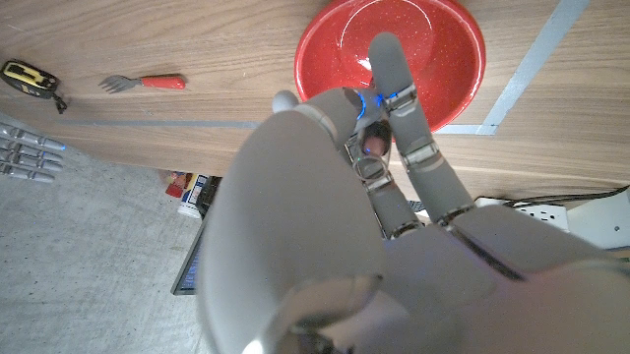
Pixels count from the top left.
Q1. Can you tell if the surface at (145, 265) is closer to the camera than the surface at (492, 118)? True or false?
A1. false

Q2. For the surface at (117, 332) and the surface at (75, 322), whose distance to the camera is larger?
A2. the surface at (117, 332)

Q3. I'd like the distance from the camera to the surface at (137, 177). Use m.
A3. 1.024m

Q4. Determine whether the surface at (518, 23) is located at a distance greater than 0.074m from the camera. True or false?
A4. true

